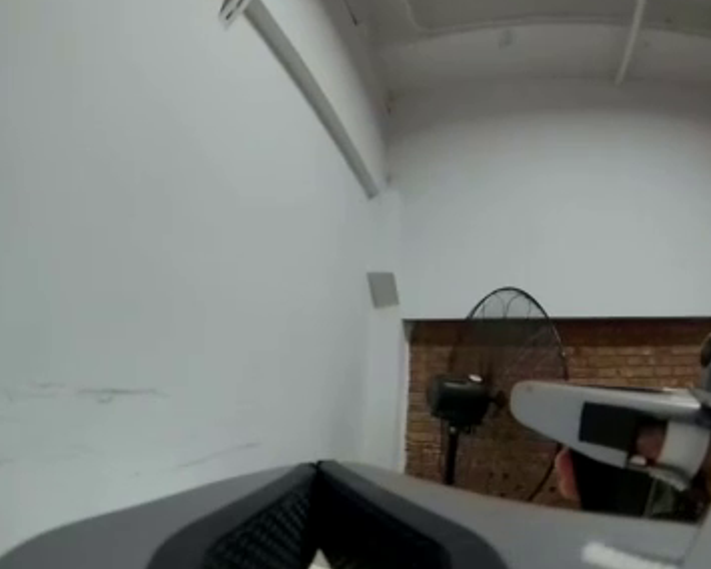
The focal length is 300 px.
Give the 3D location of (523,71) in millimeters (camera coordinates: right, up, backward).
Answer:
(1188, 1469, -1804)

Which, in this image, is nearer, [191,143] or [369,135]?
[191,143]

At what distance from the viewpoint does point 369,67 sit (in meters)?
1.72

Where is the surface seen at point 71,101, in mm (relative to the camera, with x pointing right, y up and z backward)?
(-411, 298, -305)

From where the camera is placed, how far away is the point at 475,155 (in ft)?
5.82

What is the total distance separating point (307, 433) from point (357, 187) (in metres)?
1.21

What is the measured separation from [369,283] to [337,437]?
80.6 cm

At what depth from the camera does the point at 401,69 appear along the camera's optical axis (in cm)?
189.3

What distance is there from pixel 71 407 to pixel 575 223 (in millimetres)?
2052

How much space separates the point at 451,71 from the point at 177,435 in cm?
246.9

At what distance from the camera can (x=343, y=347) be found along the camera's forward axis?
49.22 inches

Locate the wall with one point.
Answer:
[21, 253]

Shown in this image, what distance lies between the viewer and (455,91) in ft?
6.43

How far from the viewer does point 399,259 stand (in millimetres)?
1671

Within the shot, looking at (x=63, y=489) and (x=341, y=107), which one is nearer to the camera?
(x=63, y=489)

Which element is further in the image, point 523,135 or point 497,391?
point 523,135

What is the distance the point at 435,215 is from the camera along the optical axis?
1749mm

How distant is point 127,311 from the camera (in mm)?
395
